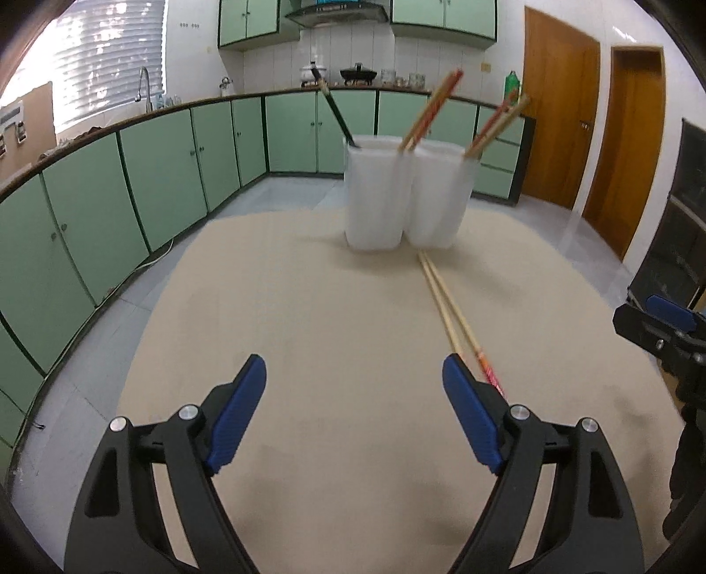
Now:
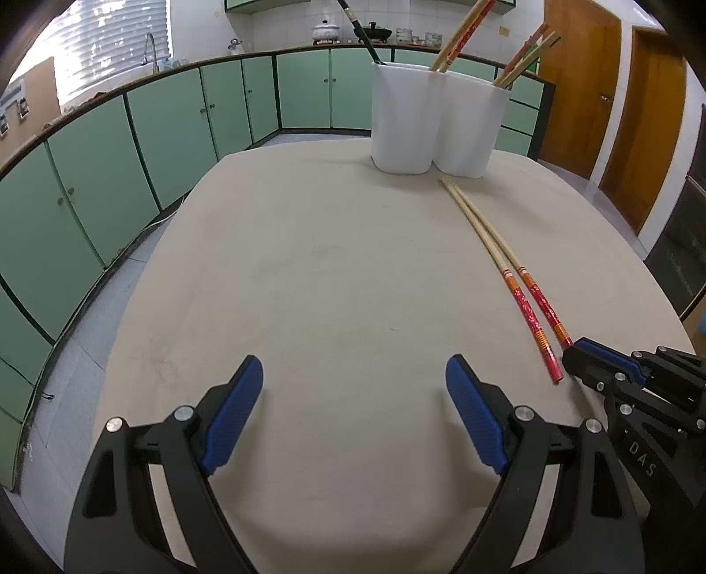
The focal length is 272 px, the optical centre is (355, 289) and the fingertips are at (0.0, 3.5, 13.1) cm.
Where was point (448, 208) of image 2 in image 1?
[419, 288]
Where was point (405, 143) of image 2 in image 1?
[374, 223]
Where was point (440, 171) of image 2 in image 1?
[411, 245]
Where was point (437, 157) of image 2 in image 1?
[408, 230]
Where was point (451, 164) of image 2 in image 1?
[421, 236]
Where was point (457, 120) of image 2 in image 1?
[426, 195]
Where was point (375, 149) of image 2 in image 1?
[348, 228]
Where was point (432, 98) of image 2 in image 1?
[399, 178]
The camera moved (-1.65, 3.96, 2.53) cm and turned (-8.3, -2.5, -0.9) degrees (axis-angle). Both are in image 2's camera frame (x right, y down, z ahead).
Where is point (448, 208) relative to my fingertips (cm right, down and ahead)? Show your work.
Match in image 1: (419, 288)
Lens distortion: too large to triangulate
Estimated depth ≈ 23.5 cm
Right of the camera ≈ 8.8 cm
Down from the camera ≈ -7.6 cm
From the fingertips = (right, down, depth) − fingertips = (8.8, -7.6, 23.5) − (0.0, 3.5, 13.1) = (8.8, -11.1, 10.4) cm
Is that point where the fingertips would close? no
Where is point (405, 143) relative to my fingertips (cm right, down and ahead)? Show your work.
Match in image 1: (374, 223)
Lens distortion: too large to triangulate
Estimated depth ≈ 25.0 cm
Right of the camera ≈ 5.2 cm
Down from the camera ≈ -15.2 cm
From the fingertips = (right, down, depth) − fingertips = (5.2, -15.2, 25.0) − (0.0, 3.5, 13.1) = (5.2, -18.7, 11.9) cm
Is that point where the fingertips would close? no
